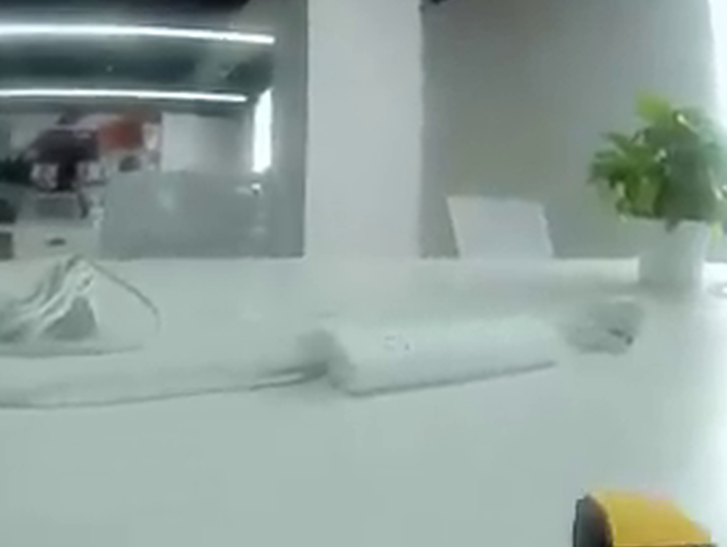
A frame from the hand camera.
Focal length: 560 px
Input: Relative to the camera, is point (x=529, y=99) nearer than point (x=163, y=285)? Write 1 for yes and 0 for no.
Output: 0
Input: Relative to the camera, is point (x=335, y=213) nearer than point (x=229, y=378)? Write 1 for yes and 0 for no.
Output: 0
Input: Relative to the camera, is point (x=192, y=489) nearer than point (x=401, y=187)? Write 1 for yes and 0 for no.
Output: 1
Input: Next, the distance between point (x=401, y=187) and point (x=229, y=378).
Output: ~271 cm
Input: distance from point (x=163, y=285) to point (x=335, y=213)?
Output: ~218 cm
